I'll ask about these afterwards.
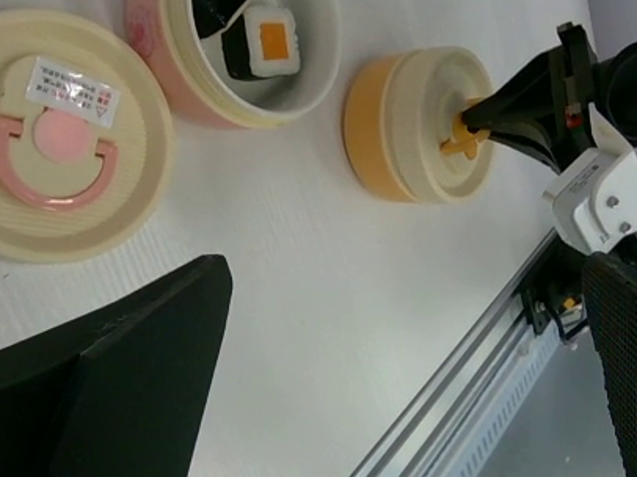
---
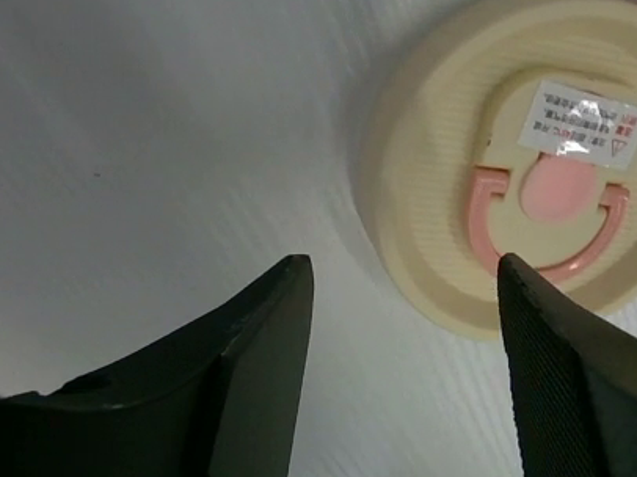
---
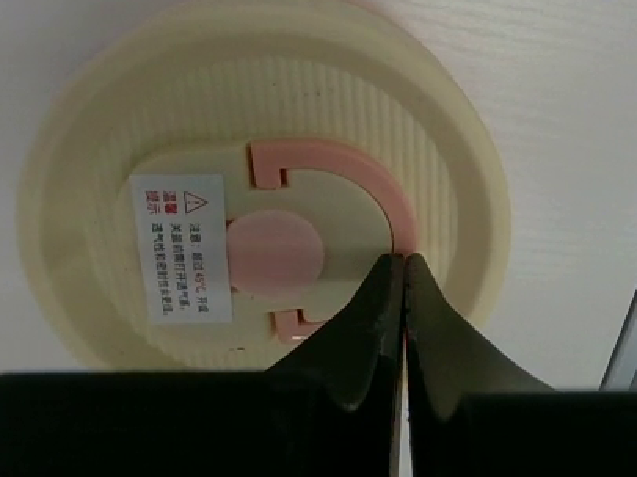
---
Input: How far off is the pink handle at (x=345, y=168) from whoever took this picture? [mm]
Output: about 138 millimeters
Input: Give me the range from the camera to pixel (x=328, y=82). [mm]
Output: about 132 millimeters
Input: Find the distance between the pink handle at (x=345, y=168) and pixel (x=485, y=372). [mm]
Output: about 69 millimeters
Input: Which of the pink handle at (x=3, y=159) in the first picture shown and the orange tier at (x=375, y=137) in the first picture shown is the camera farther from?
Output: the orange tier
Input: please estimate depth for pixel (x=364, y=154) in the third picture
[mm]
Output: about 138 millimeters
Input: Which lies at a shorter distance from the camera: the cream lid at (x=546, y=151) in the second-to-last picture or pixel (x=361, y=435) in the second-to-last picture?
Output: the cream lid at (x=546, y=151) in the second-to-last picture
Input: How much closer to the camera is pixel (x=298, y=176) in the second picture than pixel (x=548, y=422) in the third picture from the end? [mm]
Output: 527 millimeters
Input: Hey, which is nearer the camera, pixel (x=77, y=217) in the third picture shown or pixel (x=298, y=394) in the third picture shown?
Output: pixel (x=298, y=394) in the third picture shown
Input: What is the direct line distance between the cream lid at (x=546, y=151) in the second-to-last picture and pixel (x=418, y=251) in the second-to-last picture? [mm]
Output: about 49 millimeters
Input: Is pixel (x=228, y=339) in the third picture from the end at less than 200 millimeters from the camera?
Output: no
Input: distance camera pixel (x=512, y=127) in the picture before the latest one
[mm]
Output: about 170 millimeters
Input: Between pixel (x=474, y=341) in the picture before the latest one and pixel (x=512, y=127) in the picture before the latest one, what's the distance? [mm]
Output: about 90 millimeters
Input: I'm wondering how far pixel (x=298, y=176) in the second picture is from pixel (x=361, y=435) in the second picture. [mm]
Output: about 112 millimeters
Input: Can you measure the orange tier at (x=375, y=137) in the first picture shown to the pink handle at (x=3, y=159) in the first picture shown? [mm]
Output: about 230 millimeters
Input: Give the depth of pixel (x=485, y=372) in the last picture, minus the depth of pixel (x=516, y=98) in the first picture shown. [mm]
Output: -312 millimeters
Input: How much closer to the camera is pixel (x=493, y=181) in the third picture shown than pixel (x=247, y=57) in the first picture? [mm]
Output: 203 millimeters
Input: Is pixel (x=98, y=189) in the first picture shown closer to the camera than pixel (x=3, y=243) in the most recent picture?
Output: no
